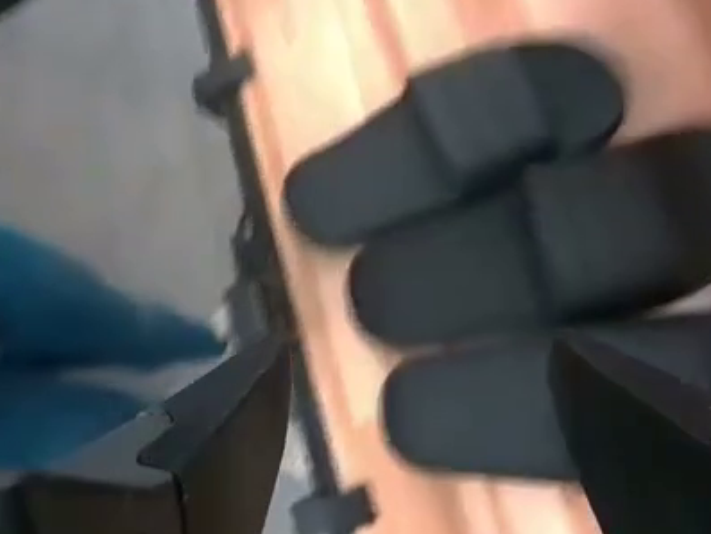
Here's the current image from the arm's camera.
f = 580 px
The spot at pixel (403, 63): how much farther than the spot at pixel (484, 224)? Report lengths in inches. around 2.7 inches
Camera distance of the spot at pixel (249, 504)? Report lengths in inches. around 3.2 inches
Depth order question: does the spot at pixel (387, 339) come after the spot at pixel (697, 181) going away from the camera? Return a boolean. true
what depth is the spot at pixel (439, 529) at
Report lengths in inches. around 15.0 inches
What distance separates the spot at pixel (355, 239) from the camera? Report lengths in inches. around 16.0 inches
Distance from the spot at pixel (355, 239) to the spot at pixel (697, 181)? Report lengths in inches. around 8.4 inches
